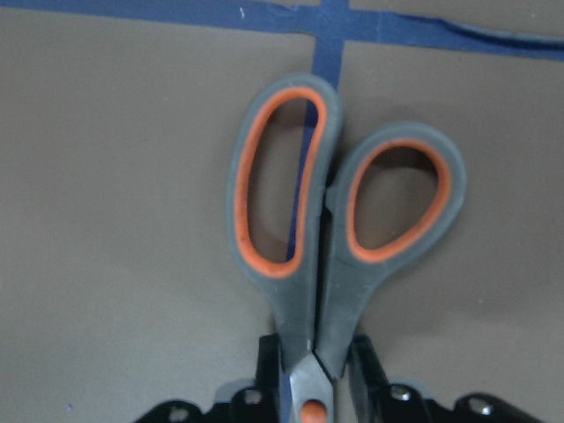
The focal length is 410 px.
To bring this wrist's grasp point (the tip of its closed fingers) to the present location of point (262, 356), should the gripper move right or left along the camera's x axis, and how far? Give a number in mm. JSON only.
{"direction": "left", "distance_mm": 19}

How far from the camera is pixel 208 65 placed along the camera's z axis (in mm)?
146

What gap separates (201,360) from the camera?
163mm

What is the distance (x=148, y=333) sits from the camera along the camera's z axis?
6.49 inches

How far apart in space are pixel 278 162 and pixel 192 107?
3.7 cm

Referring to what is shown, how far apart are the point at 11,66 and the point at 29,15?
2.1 centimetres

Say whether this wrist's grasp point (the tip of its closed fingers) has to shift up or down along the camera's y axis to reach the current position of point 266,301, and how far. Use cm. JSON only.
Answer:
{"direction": "up", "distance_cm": 2.4}

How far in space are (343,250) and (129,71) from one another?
101 millimetres

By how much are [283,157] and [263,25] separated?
0.149 feet

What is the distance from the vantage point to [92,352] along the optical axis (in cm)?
17.0

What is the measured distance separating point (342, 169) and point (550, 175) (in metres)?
0.068

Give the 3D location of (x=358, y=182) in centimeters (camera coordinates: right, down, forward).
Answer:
(2.5, -1.0, 13.8)

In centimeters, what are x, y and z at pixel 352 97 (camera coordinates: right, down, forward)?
(2.4, -3.9, 13.9)

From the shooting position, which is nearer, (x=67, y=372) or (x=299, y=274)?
(x=299, y=274)

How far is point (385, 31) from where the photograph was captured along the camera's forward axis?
135 millimetres

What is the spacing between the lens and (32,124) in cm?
16.0

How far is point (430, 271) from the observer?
0.472 feet

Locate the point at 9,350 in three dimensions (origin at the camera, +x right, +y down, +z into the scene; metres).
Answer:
(-0.119, 0.060, 0.177)

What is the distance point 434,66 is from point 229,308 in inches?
4.45

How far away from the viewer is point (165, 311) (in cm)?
16.2

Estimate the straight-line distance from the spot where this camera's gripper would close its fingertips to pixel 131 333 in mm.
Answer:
74

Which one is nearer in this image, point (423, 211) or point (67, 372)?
point (423, 211)

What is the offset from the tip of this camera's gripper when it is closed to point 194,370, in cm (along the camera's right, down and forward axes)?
(-4.8, 0.6, 0.4)

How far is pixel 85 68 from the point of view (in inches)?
6.02
